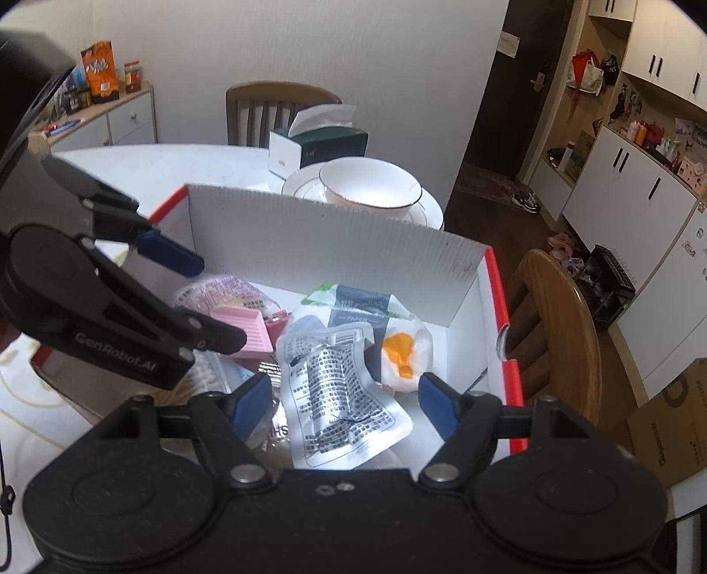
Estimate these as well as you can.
Need to know if point <398, 105> is further from the camera than point <412, 196>.
yes
Need to know if point <286, 186> is further from the camera than point <340, 83>.
no
Need to know if point <199, 509> is further from the camera than point <366, 34>.
no
Distance of point <577, 166> from the lens (inches)? Tell me briefly.
The distance from the camera to point <577, 166> is 74.1 inches.
